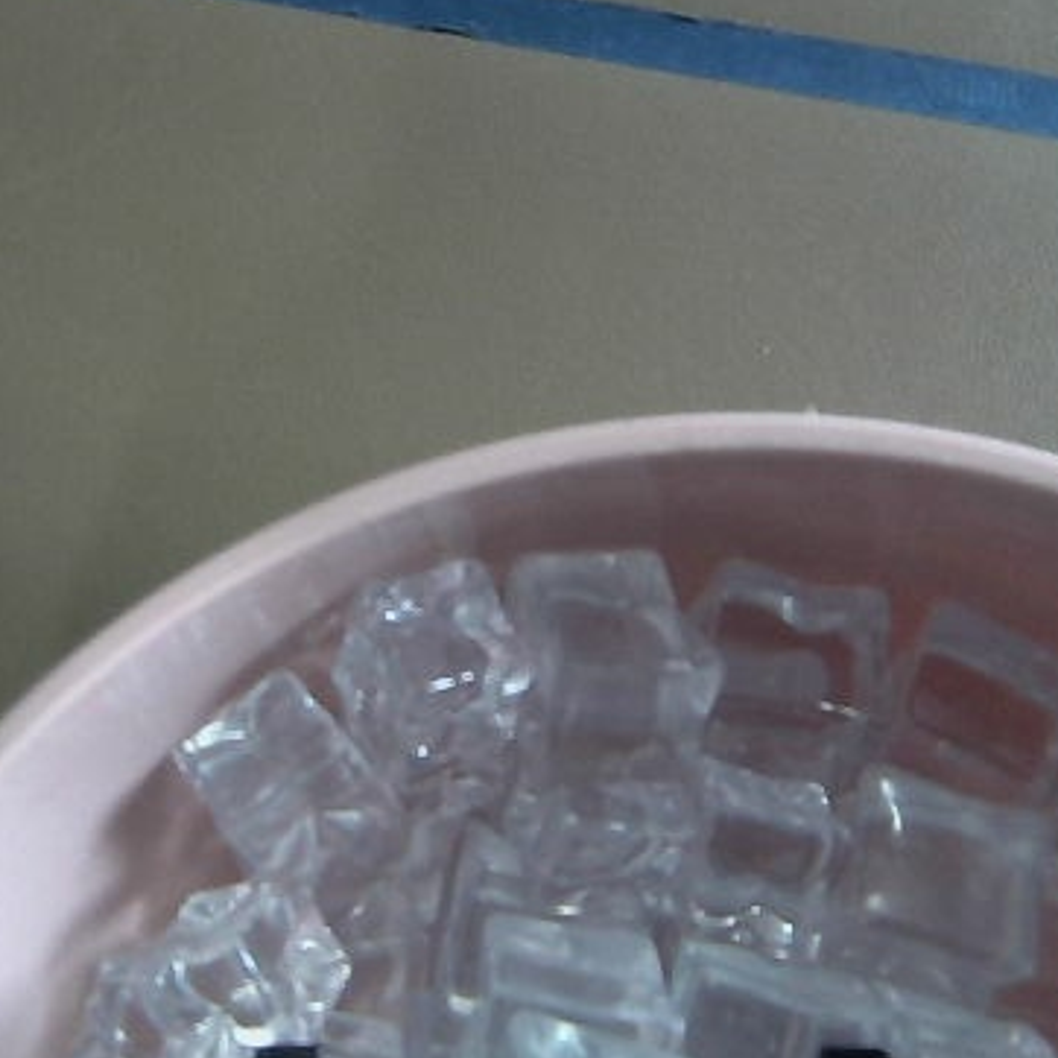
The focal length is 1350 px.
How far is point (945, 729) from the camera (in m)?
0.174
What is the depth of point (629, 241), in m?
0.226
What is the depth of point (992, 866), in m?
0.165
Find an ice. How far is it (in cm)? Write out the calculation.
Location: (995, 708)
Edges: (955, 788), (1025, 637)
Size in pixels = √((1025 - 955)² + (788 - 637)²) = 166 px
Actual size ≈ 2.1 cm
Distance = focal length × actual size / size in pixels = 1350 × 2.1 / 166 = 17.1 cm
